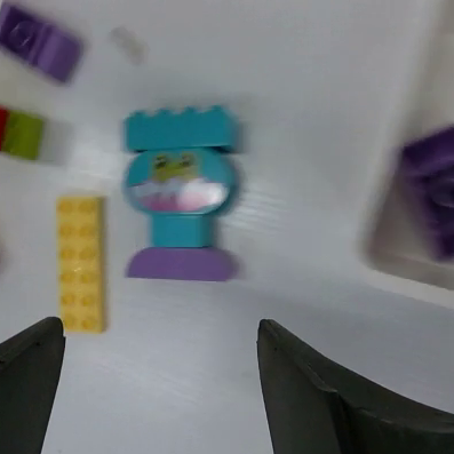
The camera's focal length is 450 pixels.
Which way must the purple lego at (441, 168) move, left or right in the image, to line up with the gripper?
Answer: left
In terms of the image's left and right, which way does the purple lego at (441, 168) go to reach the yellow brick at (80, 225)?
Answer: left
Does sliding the purple lego at (441, 168) across to the yellow brick at (80, 225) bring it closer to the camera or take it farther from the camera?
Answer: farther
